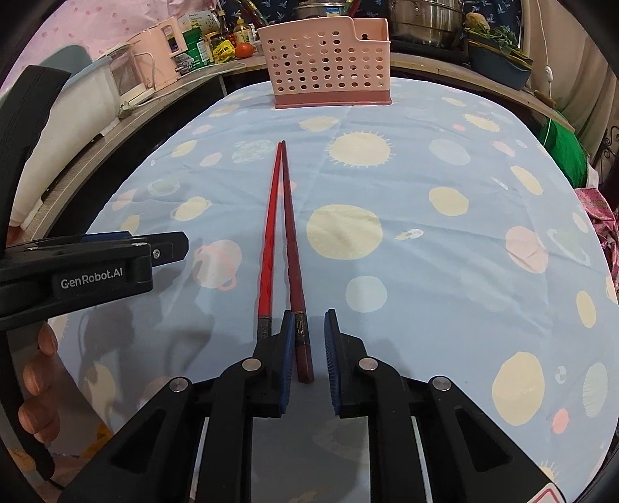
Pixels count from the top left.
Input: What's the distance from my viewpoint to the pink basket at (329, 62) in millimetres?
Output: 245 millimeters
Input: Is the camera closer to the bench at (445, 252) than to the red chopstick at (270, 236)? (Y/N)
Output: Y
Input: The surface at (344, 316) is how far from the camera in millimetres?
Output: 129 millimeters
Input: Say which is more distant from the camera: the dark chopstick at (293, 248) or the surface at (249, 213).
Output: The surface at (249, 213)
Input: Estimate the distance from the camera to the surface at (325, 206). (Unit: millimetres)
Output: 178 millimeters
